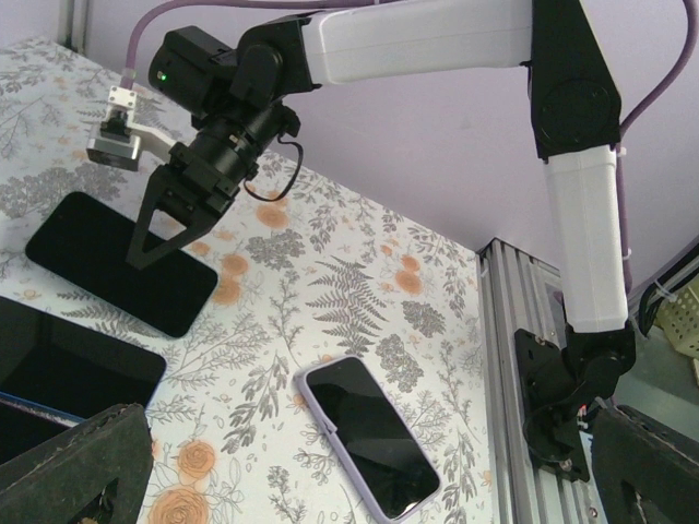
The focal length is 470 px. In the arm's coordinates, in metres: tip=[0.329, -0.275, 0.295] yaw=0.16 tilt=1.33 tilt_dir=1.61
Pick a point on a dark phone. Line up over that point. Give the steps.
Dark phone: pixel (9, 349)
Going straight down, the gripper lands: below the picture
Gap right in the picture ~ -0.165 m
Gap up in the picture ~ 0.166 m
Picture right, in the arm's axes = (cos(yaw), sin(yaw)) = (cos(0.16), sin(0.16)) = (0.987, 0.159)
Picture up, in the arm's axes = (-sin(yaw), cos(yaw)) = (-0.159, 0.987)
Move = gap right * picture right + gap up * picture up = -0.165 * (0.987, 0.159) + 0.166 * (-0.159, 0.987) = (-0.189, 0.138) m
Goal = tip + move = (0.329, -0.275) + (-0.189, 0.138) = (0.140, -0.137) m
Distance to move = sqrt((-0.189)**2 + 0.138**2) = 0.234 m
Lined up before moving (within 0.02 m)? 0.234 >= 0.02, so no
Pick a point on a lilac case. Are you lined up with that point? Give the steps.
Lilac case: pixel (324, 423)
Going straight down, the gripper lands: below the picture
Gap right in the picture ~ 0.083 m
Gap up in the picture ~ 0.174 m
Picture right, in the arm's axes = (cos(yaw), sin(yaw)) = (cos(0.16), sin(0.16)) = (0.987, 0.159)
Picture up, in the arm's axes = (-sin(yaw), cos(yaw)) = (-0.159, 0.987)
Move = gap right * picture right + gap up * picture up = 0.083 * (0.987, 0.159) + 0.174 * (-0.159, 0.987) = (0.054, 0.185) m
Goal = tip + move = (0.329, -0.275) + (0.054, 0.185) = (0.383, -0.090) m
Distance to move = sqrt(0.054**2 + 0.185**2) = 0.193 m
Lined up (within 0.02 m)? 0.193 >= 0.02, so no
